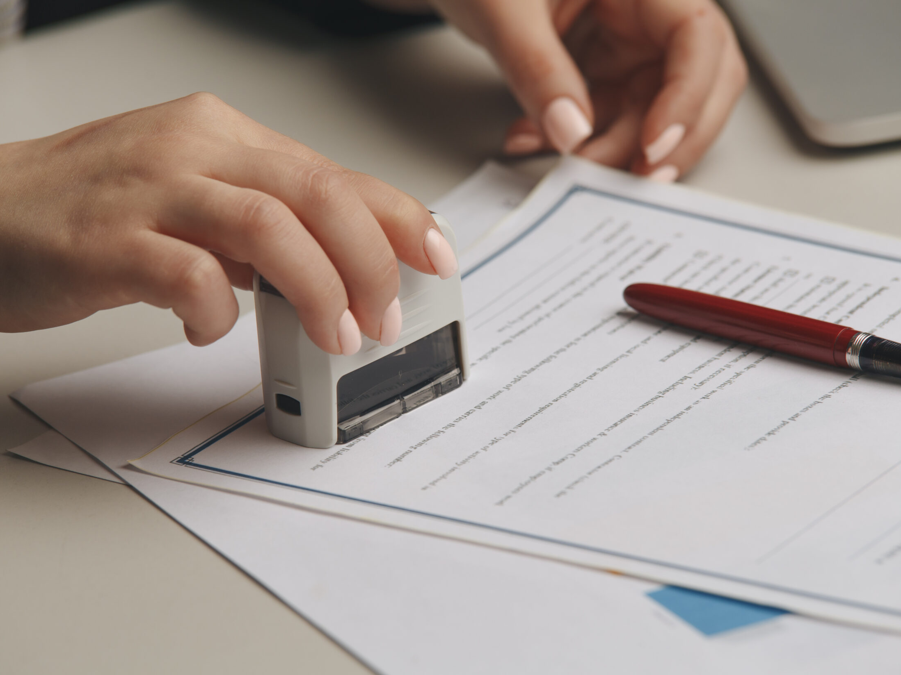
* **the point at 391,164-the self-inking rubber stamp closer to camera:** self-inking rubber stamp
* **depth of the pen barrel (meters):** 0.400
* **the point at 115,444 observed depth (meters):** 0.381
